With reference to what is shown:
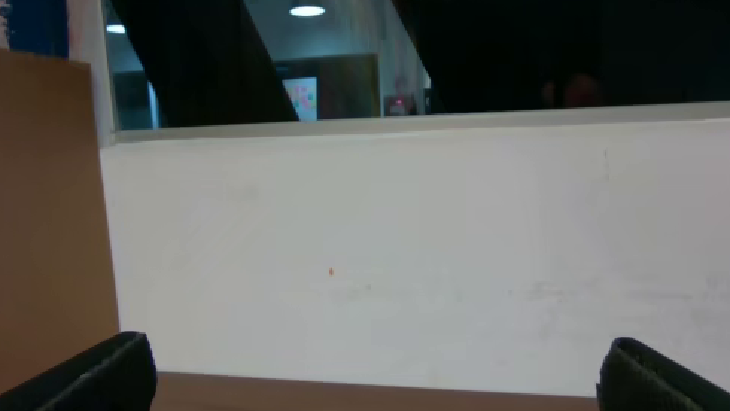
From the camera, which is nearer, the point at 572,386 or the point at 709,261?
the point at 709,261

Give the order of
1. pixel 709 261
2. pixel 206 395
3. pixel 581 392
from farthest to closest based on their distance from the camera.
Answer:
pixel 206 395, pixel 581 392, pixel 709 261

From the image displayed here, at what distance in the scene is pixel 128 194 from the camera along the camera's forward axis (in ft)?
2.39

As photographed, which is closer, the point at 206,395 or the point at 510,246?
the point at 510,246

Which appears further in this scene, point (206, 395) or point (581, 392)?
point (206, 395)

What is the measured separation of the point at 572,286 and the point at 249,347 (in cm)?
46.9

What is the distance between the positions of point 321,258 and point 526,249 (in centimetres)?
27.7

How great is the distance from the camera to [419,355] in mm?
680

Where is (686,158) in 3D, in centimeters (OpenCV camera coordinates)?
(38.2, -5.6, 56.3)

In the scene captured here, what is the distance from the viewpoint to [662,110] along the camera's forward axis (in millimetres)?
578

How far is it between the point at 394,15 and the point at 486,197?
273mm

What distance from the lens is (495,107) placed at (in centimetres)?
64.1

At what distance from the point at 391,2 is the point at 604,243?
0.42 m

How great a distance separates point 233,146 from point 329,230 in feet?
0.59

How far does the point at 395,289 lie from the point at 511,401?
0.689 ft

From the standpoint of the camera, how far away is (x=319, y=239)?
2.227 feet

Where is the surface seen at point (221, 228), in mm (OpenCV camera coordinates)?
(-209, 33, 708)

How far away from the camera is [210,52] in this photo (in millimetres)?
706

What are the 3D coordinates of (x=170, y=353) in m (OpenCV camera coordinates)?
(-0.305, 0.232, 0.768)

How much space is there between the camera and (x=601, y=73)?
60.6cm

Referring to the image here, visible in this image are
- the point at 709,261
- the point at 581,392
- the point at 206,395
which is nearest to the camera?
the point at 709,261

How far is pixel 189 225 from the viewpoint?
71.8cm

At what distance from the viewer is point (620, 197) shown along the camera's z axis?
1.923ft
